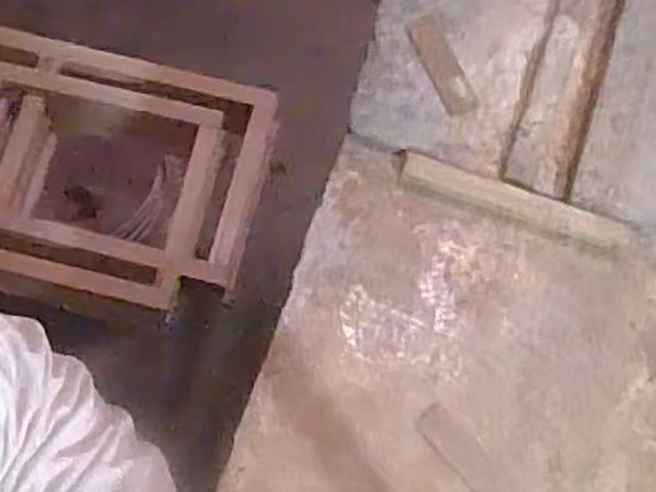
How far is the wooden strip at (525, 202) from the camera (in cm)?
60.8
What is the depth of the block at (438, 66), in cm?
63.5
